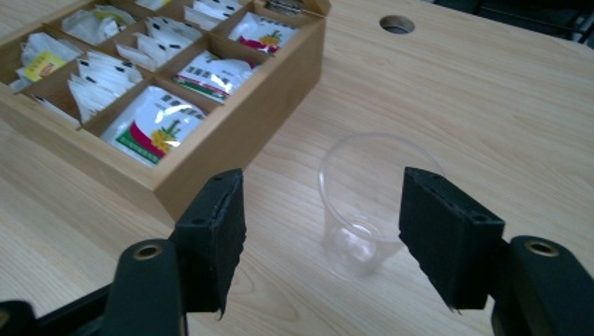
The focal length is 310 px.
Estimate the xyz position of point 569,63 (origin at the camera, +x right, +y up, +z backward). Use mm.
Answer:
(344, 131, -382)

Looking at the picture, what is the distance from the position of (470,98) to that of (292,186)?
23.2cm

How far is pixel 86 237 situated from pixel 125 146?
0.281ft

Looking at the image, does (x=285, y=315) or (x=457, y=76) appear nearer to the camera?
(x=285, y=315)

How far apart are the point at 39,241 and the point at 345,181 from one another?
0.795 ft

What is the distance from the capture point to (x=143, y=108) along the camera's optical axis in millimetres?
230

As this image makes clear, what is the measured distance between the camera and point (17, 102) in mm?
220

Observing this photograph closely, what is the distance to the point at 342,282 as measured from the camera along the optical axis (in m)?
0.224

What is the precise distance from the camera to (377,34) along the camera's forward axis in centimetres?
41.1

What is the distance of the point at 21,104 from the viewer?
0.220m

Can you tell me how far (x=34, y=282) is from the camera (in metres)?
0.220

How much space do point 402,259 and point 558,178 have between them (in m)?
0.178

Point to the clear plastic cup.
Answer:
(363, 203)

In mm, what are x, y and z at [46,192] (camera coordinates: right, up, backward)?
(-217, -22, -263)

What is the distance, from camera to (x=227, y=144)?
0.234m

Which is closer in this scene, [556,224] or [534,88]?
[556,224]

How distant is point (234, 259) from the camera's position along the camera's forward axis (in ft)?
0.279

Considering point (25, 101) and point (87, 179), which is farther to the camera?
point (87, 179)
